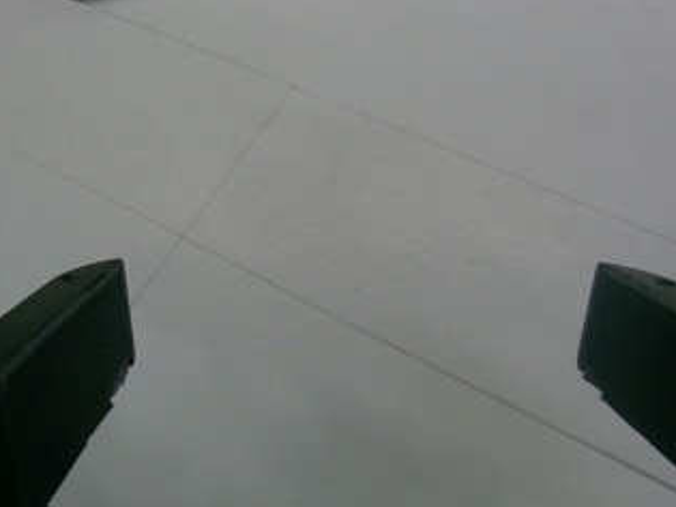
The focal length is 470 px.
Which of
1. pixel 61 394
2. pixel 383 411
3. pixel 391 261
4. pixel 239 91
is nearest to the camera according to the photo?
pixel 61 394

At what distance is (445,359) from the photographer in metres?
0.174

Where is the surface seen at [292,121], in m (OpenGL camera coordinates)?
(-0.021, 0.061, -0.216)

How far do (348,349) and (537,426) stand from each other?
70 mm

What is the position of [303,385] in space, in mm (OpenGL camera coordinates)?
(-12, -47, -167)

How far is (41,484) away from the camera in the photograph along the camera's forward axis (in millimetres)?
61

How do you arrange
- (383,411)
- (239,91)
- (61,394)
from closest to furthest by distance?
(61,394) → (383,411) → (239,91)

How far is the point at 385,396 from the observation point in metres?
0.167

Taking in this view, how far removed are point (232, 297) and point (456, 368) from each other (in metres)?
0.088

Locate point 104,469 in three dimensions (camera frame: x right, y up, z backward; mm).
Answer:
(-79, -73, -151)

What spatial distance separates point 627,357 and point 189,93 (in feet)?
0.676

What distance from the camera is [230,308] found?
6.99 inches

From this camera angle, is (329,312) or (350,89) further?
(350,89)

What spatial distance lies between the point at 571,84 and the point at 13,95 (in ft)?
0.890

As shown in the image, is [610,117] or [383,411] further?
[610,117]

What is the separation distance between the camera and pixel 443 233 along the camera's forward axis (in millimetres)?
196

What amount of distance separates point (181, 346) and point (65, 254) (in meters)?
0.064

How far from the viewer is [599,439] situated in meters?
0.165

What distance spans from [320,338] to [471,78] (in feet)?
0.488

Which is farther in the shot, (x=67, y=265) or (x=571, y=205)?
(x=571, y=205)

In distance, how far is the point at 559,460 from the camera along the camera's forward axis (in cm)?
16.1

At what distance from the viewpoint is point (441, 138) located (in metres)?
0.215

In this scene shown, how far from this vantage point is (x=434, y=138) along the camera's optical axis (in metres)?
0.215
